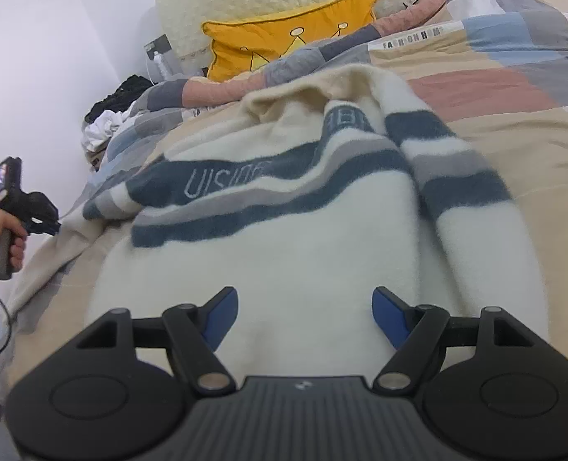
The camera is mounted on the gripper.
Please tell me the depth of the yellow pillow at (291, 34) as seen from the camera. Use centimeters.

87.7 centimeters

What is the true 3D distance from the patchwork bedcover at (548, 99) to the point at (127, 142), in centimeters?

103.3 centimeters

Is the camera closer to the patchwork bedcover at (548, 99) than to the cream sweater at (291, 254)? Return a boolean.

false

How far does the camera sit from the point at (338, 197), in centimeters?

24.4 centimeters

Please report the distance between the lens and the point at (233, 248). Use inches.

11.2 inches

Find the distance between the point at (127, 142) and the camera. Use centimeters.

83.5 centimeters

